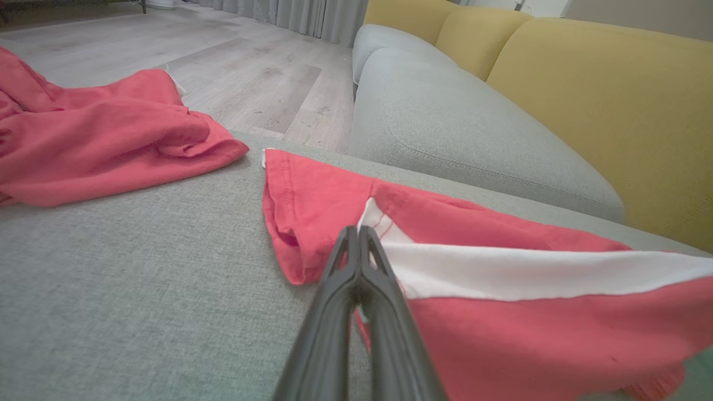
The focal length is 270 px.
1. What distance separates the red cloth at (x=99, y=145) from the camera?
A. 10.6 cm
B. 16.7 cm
B. 16.7 cm
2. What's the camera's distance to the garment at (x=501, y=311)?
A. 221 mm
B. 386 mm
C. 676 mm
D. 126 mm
D. 126 mm
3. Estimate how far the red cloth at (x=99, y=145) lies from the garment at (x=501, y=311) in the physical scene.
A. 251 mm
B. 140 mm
A. 251 mm
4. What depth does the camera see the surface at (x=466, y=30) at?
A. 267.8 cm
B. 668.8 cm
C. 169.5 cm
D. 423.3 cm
C. 169.5 cm
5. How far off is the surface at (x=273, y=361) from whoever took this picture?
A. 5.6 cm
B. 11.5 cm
B. 11.5 cm
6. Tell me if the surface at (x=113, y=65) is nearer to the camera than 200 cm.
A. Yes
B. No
A. Yes
